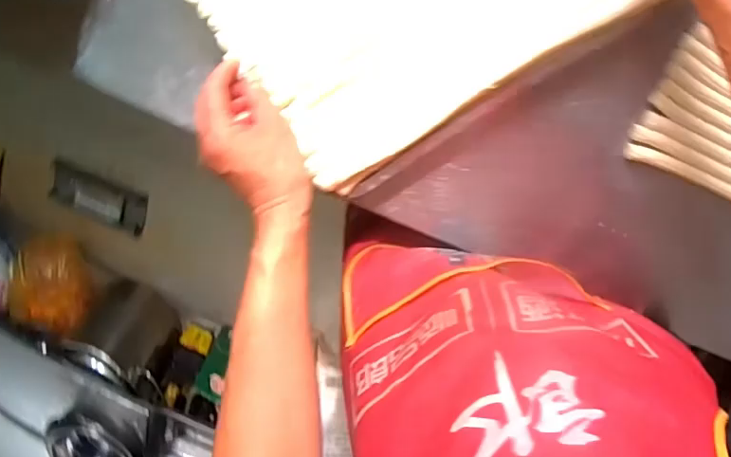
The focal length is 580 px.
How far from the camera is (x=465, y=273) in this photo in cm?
50.9

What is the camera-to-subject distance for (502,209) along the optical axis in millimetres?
590

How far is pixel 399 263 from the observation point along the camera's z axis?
581 millimetres

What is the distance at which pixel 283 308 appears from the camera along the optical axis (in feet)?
1.449

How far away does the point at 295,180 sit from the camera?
1.536 feet

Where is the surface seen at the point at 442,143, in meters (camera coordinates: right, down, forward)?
(0.069, -0.077, 0.527)

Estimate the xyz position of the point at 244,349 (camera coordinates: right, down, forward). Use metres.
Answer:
(-0.094, 0.086, 0.425)

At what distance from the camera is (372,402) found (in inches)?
17.27

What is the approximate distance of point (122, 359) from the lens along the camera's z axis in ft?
4.258

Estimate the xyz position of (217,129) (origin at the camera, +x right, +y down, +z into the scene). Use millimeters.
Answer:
(-121, -76, 449)

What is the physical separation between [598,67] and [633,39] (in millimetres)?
42

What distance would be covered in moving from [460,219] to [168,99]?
0.340 metres

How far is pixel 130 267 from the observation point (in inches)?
61.74

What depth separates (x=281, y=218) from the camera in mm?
454
